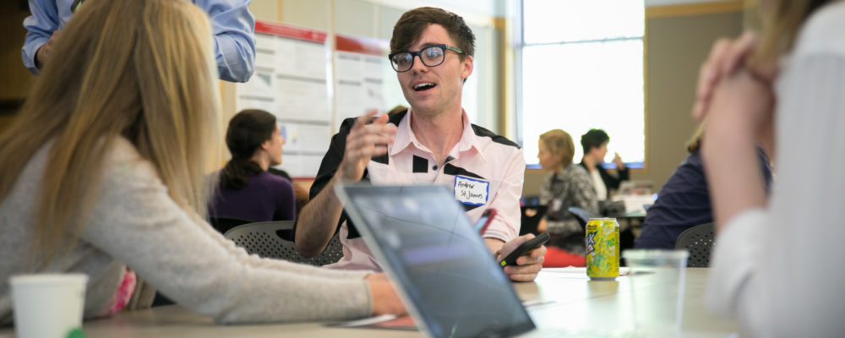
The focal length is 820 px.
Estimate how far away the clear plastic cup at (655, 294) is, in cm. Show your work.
Edges: (655, 250), (655, 337)
Actual size ≈ 11.7 cm
Apparent size = 337 - 250 = 87 px
Distance from the camera = focal length * actual size / apparent size = 820 * 11.7 / 87 = 110.3 cm
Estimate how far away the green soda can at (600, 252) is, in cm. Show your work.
Edges: (602, 217), (602, 280)
Actual size ≈ 15.6 cm
Apparent size = 280 - 217 = 63 px
Distance from the camera = focal length * actual size / apparent size = 820 * 15.6 / 63 = 203.0 cm
